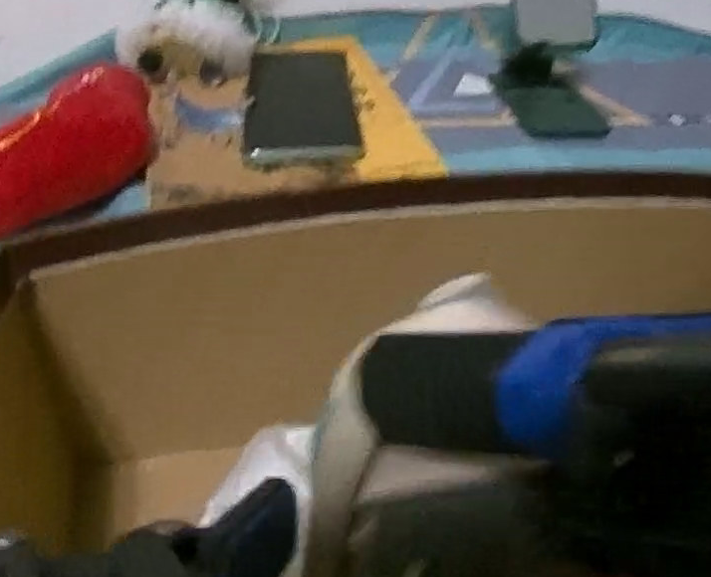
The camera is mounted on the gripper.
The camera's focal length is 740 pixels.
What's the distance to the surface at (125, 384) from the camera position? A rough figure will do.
The camera is 26 cm from the surface at (125, 384).

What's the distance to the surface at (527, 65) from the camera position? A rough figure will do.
The camera is 57 cm from the surface at (527, 65).

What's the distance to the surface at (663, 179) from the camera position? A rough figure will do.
The camera is 26 cm from the surface at (663, 179).

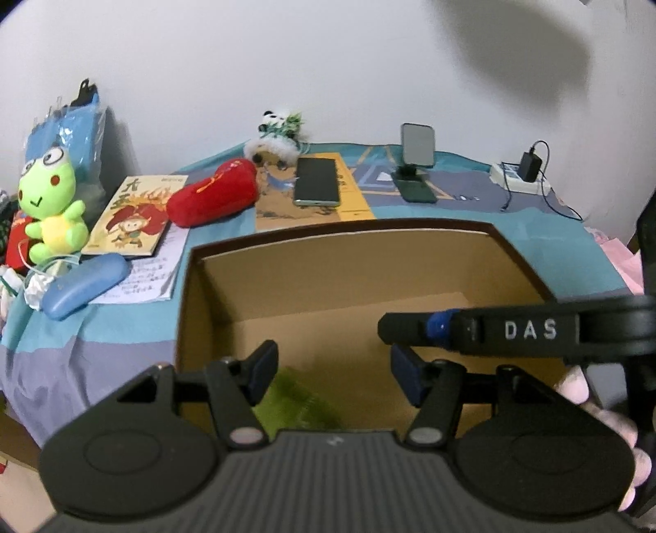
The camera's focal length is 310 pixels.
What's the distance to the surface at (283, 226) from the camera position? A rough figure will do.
The camera is 43 cm from the surface at (283, 226).

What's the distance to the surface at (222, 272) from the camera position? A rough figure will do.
The camera is 26 cm from the surface at (222, 272).

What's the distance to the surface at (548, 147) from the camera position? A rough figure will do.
The camera is 64 cm from the surface at (548, 147).

